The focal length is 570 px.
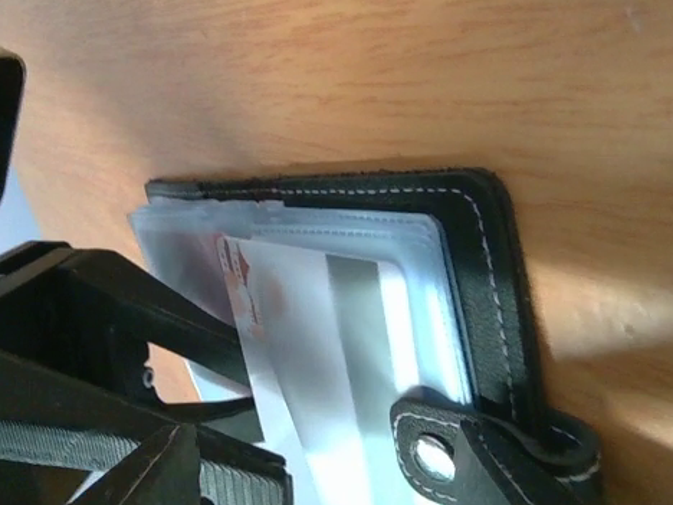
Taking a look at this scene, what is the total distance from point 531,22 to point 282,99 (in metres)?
0.060

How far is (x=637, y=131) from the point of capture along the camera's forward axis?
0.208ft

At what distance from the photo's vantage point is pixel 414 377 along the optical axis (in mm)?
102

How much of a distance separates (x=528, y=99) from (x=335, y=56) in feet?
0.127

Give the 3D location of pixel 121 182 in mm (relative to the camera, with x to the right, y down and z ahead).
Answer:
(-92, -30, 239)

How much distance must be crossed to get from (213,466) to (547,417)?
0.199ft

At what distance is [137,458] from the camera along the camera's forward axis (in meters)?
0.078

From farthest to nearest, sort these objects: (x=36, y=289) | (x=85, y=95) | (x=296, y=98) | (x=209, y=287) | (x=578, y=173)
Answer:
(x=85, y=95)
(x=209, y=287)
(x=36, y=289)
(x=296, y=98)
(x=578, y=173)

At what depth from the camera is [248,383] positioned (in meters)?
0.153

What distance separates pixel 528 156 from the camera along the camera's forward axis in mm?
76

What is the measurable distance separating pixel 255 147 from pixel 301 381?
0.184ft

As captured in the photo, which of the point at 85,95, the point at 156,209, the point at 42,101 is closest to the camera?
the point at 156,209

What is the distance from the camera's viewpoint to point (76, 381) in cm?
11.6

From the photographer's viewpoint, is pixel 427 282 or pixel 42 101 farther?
pixel 42 101

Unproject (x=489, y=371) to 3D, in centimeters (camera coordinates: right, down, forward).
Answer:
(2.4, 1.9, 9.1)

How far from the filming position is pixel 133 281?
0.517ft

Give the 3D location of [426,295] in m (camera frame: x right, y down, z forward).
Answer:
(0.015, 0.007, 0.094)

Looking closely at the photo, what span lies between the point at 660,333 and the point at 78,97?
0.242m

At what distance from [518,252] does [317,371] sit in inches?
2.27

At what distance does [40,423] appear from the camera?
0.102 m

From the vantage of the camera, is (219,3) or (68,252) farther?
(68,252)

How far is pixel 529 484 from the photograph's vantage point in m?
0.071
